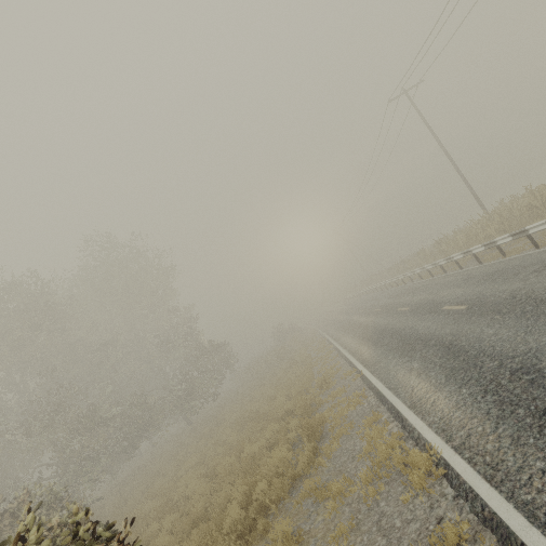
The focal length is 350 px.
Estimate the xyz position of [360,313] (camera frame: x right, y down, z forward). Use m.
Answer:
(7.18, 3.26, 27.66)

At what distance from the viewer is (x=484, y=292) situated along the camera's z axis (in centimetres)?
1042

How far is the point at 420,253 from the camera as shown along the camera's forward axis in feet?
87.4

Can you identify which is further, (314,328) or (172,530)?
(314,328)

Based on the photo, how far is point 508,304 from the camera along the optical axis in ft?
26.8

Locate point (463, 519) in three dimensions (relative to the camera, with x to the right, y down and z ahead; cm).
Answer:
(222, 287, 393)

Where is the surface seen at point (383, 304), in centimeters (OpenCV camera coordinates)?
(770, 219, 2349)

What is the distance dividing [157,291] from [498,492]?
29.8m

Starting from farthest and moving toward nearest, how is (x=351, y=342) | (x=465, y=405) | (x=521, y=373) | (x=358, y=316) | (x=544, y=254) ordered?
(x=358, y=316) > (x=351, y=342) > (x=544, y=254) > (x=465, y=405) > (x=521, y=373)

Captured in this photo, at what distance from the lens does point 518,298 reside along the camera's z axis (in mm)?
8078

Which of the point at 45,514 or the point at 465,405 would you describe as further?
the point at 45,514

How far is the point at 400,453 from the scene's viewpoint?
609 cm

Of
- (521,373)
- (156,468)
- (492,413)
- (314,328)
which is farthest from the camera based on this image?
(314,328)

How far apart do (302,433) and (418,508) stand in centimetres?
500

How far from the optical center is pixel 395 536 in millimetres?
4462

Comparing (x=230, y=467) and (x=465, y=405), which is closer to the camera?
(x=465, y=405)

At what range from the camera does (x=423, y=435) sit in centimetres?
584

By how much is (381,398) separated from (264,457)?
4002 millimetres

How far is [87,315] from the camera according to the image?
30594 millimetres

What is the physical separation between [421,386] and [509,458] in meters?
3.55

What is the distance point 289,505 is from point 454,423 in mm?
3891
